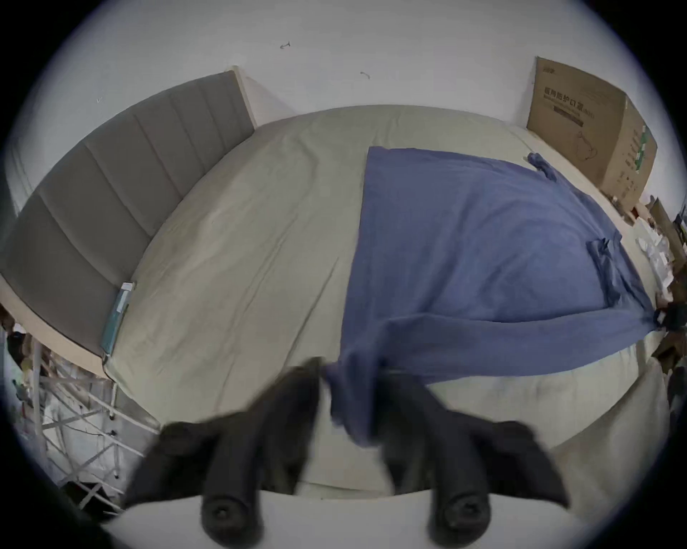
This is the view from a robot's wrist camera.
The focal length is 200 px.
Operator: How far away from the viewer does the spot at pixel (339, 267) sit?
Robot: About 22.4 cm from the camera.
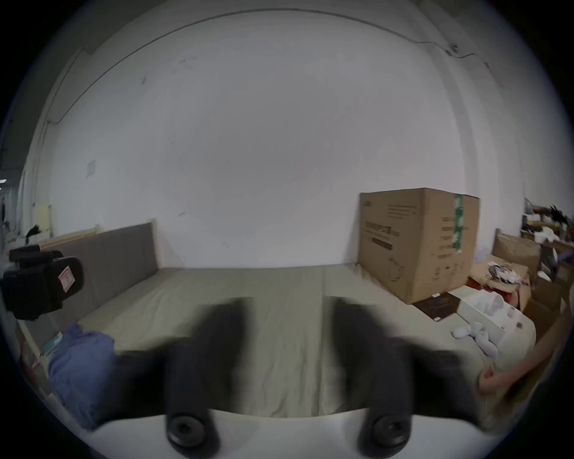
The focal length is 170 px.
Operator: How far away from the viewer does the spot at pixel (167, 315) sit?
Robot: About 56.6 cm from the camera.
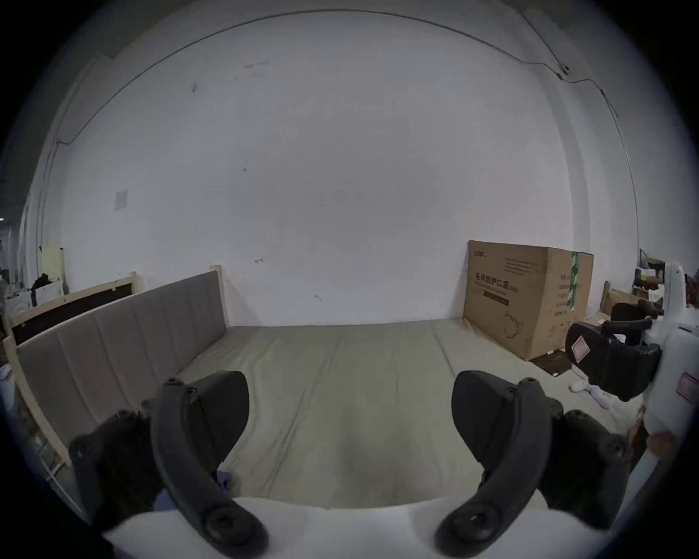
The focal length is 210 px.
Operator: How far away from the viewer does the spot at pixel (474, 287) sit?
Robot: About 110.3 cm from the camera.
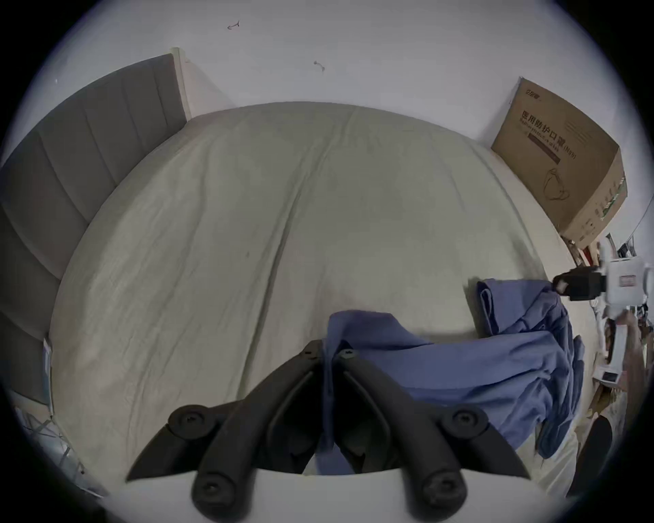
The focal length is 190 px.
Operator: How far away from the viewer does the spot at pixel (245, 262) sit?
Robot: About 19.6 cm from the camera.
